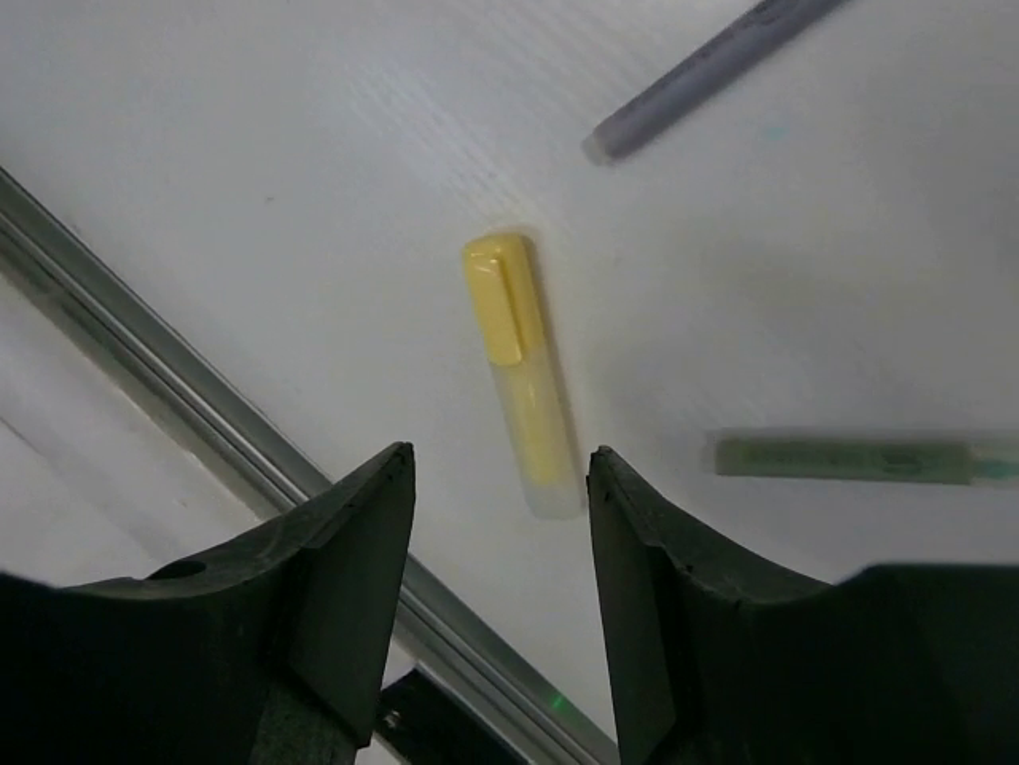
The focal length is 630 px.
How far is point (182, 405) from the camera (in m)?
0.350
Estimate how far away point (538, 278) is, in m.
0.223
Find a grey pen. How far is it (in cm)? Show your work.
Pixel: (677, 96)
Edge pixels: (697, 51), (722, 86)
Apparent size = √((722 - 697)² + (86 - 51)²) = 43 px
Physical size ≈ 1.2 cm
Depth = focal length × physical size / apparent size = 630 × 1.2 / 43 = 17.6 cm
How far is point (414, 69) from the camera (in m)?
0.207
